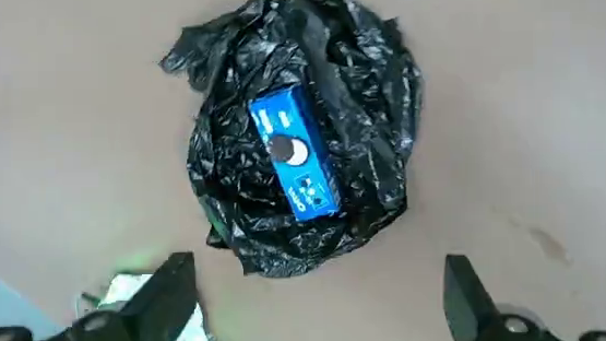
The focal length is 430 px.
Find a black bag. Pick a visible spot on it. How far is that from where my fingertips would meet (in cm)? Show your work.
Where the fingertips would meet: pixel (322, 260), depth ≈ 15.6 cm
Black bag: pixel (310, 37), depth ≈ 48.7 cm
Ahead = object depth - fingertip depth = 48.7 - 15.6 = 33.1 cm
Right of the fingertips ≈ -3.1 cm
Down from the fingertips ≈ -14.8 cm
Distance = √(ahead² + right² + down²) = √(33.1² + (-3.1)² + (-14.8)²) = 36.4 cm
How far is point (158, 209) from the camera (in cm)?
66.4
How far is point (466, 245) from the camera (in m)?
0.615
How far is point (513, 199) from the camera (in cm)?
58.7
